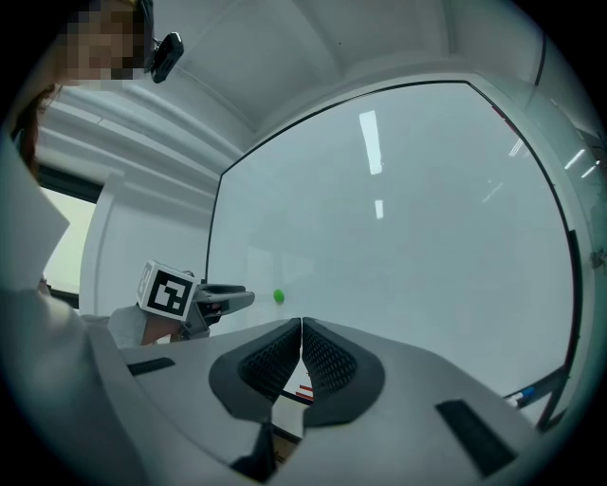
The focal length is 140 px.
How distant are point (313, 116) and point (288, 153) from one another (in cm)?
18.7

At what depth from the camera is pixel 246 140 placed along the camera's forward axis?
154.2cm

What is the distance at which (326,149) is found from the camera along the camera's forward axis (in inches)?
14.35

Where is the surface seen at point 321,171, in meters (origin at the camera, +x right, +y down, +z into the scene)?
(0.052, -0.195, 0.356)

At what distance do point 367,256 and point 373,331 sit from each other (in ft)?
0.466

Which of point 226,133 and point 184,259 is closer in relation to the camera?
point 184,259

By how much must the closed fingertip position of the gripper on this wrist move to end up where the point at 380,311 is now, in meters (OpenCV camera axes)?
(0.149, 0.069, 0.121)

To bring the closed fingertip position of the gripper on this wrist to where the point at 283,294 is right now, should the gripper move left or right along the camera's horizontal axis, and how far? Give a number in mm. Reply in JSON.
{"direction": "left", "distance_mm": 40}

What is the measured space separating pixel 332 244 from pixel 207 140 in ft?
3.575

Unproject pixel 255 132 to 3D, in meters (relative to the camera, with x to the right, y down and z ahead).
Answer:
(-0.671, -1.611, 1.699)

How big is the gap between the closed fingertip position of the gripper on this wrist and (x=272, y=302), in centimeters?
27.5

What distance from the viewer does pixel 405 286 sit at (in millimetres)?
215

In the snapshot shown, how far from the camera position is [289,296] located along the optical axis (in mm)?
331

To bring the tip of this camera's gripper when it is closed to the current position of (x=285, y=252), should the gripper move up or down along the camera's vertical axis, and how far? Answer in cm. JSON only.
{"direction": "up", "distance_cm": 3.2}

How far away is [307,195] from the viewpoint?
0.364 metres

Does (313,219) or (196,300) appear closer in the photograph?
(196,300)

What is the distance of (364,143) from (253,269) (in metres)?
0.462

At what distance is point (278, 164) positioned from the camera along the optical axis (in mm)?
458

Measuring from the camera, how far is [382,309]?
8.91 inches

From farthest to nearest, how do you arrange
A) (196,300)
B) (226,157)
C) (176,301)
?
(226,157) → (196,300) → (176,301)

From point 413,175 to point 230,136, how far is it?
1.882 meters

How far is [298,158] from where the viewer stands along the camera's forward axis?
41.4 cm

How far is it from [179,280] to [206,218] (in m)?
1.276

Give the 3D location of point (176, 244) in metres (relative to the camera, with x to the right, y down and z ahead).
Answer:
(-0.982, -0.002, 0.913)

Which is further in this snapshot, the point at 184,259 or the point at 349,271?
the point at 184,259

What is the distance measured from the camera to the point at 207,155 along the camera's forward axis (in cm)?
86.3

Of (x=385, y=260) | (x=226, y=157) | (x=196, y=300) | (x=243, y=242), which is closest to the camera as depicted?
(x=196, y=300)
